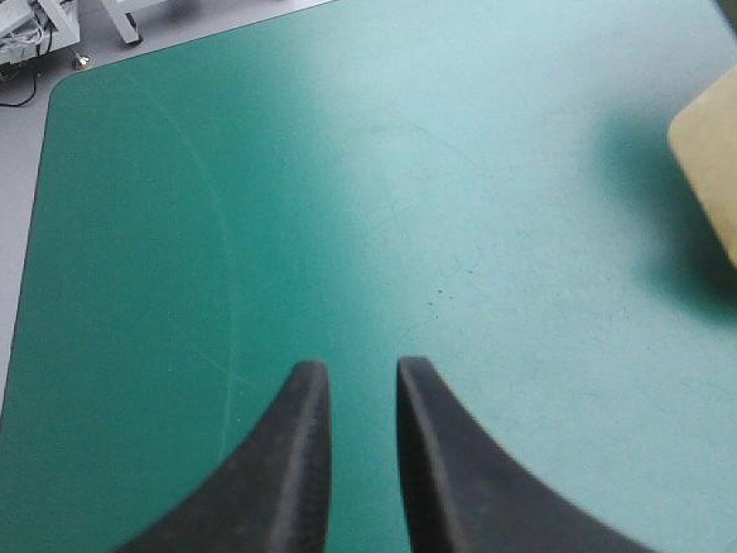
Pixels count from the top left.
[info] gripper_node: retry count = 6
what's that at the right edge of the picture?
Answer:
it's a tan, flat-sided object with a rounded corner, only partly in view.
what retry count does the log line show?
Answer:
the log line shows a retry count of 6.
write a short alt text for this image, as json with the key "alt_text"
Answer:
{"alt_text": "a mostly empty green surface seen from above, with two dark gripper fingers at the bottom"}
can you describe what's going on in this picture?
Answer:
a camera looks down at a mostly bare green surface with a few faint marks and scuffs on it. two dark, blurry gripper fingers poke in from the bottom, and part of a tan object shows at the right. some white and metal equipment with a dark cable is visible in the top left corner.
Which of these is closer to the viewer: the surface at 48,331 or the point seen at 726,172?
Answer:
It looks like the point seen at 726,172 is nearer.
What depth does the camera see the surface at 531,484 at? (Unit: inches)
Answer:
That's 3.1 in.
